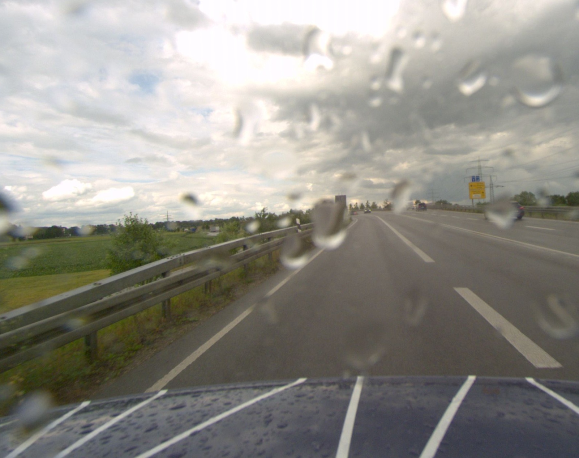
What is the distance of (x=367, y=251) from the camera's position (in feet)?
40.5

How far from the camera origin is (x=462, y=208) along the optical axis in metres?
46.1

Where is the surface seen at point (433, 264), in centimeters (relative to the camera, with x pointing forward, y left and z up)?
(860, -404, -100)

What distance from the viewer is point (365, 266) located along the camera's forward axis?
30.3ft

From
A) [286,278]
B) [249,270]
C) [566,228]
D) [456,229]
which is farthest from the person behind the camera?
[456,229]

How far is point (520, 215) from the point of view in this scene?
20.5m

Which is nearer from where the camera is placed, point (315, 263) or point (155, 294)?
point (155, 294)

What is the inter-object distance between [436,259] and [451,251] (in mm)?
1968

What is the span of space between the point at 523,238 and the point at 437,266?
7687mm

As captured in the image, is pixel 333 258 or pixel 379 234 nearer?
pixel 333 258

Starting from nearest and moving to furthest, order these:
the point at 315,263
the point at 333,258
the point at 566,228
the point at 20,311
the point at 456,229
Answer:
the point at 315,263 → the point at 333,258 → the point at 566,228 → the point at 456,229 → the point at 20,311

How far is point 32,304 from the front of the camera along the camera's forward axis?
28.4 meters

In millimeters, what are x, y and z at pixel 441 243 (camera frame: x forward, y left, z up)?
(13064, -6504, -639)

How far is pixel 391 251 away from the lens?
11.8 meters

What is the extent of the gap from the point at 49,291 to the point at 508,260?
3480 cm

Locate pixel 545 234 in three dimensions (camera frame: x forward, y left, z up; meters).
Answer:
(13.28, -11.97, -0.33)

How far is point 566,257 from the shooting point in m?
8.00

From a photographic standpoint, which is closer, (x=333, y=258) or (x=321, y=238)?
(x=333, y=258)

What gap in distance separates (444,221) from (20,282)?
43050mm

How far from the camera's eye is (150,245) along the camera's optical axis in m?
19.2

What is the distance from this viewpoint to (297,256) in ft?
40.7

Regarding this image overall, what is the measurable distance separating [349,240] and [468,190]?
3568 centimetres

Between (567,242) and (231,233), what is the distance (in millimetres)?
24940
